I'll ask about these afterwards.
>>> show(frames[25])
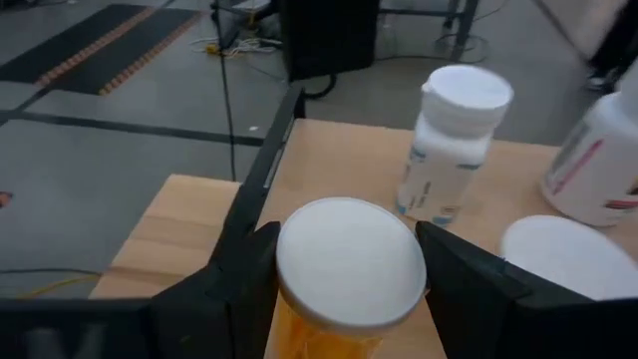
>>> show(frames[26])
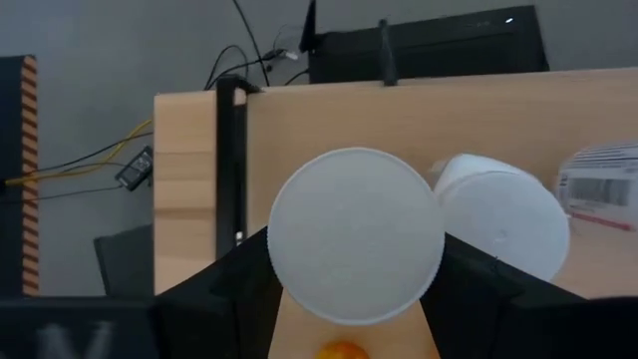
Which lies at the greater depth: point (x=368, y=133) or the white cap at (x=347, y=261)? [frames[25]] Point (x=368, y=133)
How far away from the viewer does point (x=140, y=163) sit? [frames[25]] About 165.9 centimetres
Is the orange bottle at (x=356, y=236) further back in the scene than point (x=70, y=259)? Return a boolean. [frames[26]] False
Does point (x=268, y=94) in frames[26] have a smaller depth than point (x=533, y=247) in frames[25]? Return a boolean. False
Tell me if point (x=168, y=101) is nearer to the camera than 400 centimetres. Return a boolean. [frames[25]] True
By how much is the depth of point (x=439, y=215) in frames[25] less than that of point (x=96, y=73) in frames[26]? 123.0 centimetres
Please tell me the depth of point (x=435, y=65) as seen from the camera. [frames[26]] About 64.6 centimetres
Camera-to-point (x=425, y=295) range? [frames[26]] About 8.9 centimetres
